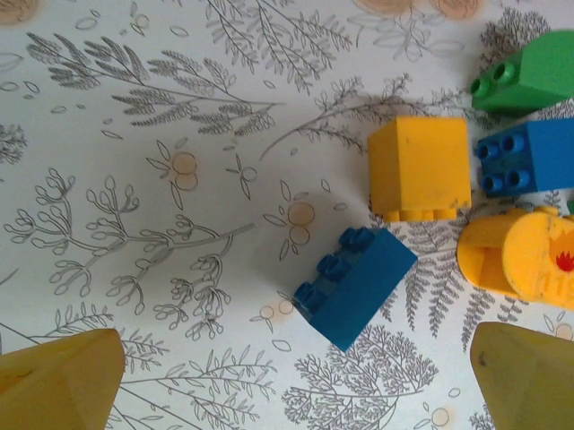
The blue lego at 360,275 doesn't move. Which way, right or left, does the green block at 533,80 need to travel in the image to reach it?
left
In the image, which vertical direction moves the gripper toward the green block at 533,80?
up
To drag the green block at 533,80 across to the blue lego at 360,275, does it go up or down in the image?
down
